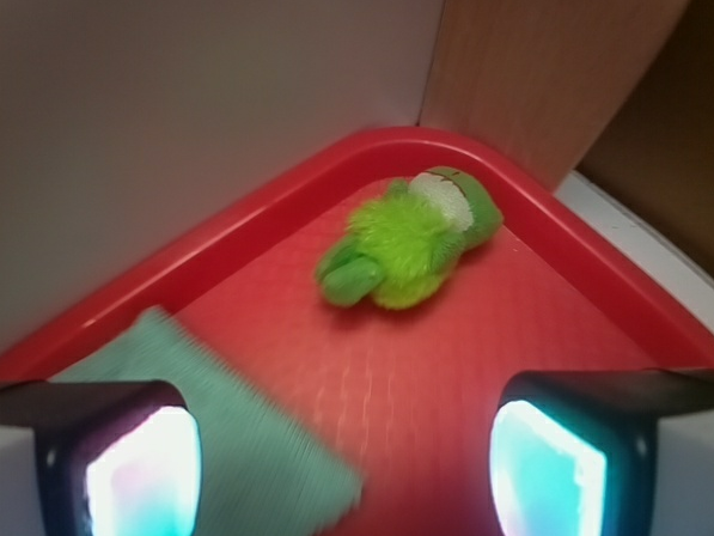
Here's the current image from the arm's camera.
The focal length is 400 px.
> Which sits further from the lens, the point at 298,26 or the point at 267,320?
The point at 267,320
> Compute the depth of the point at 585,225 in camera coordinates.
16.4cm
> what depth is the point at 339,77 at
15.3cm
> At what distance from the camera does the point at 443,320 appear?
15.8cm
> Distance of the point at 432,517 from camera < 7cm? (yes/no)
No
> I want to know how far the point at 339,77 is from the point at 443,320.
10.4cm
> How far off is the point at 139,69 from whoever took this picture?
10.6cm
